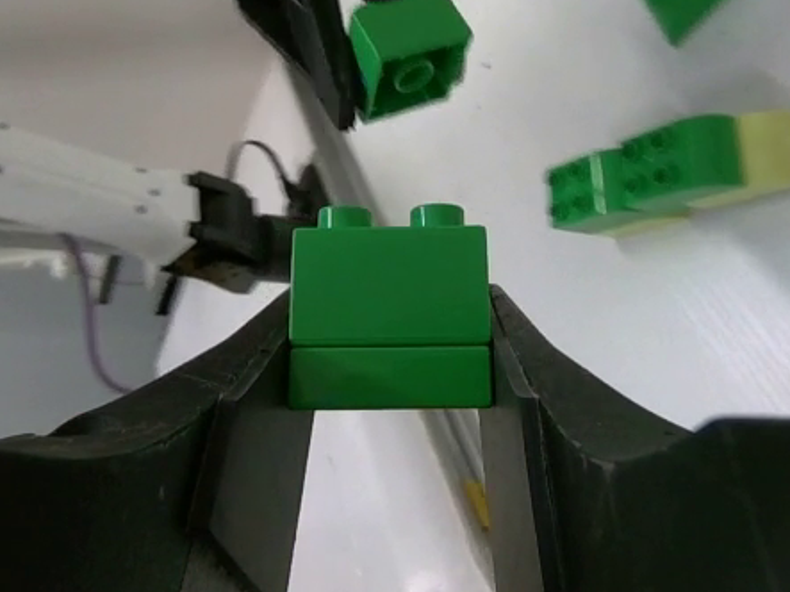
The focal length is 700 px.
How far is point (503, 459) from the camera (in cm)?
9.1
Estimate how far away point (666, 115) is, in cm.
36.0
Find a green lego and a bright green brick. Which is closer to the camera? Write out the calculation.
Green lego: at (412, 38), depth ~ 20.0 cm
Bright green brick: at (396, 377), depth ~ 10.7 cm
Comparison: 10.7 < 20.0
Closer: bright green brick
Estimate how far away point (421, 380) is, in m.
0.107
